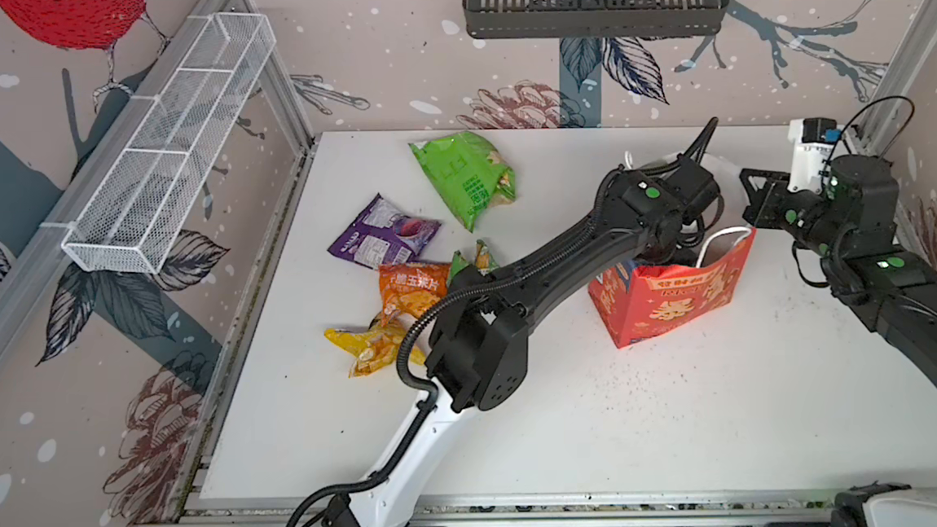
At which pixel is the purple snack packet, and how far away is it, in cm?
(380, 236), 102.0 cm
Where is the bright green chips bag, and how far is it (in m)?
(474, 176), 1.064 m
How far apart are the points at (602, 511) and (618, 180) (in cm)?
46.0
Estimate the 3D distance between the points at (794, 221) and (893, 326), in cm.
17.0
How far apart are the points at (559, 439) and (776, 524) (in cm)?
30.1
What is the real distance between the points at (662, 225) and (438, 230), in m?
0.516
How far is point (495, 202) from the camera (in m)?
1.093
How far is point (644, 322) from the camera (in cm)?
84.7
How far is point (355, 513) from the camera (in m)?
0.644
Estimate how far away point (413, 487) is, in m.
0.638
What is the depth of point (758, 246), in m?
0.845
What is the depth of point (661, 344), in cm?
92.4
